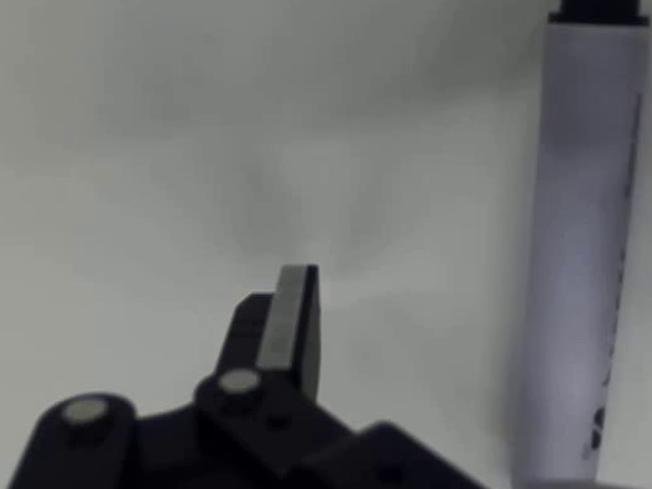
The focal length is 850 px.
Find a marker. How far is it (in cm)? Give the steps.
Position in the image: (583, 243)
Opposite edges: (528, 233), (628, 242)
Size in the image = √((628 - 528)² + (242 - 233)²) = 100 px
Actual size ≈ 1.7 cm
Depth = focal length × actual size / size in the image = 850 × 1.7 / 100 = 14.4 cm
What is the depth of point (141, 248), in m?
0.169
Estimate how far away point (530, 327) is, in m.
0.153
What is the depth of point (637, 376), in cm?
16.5
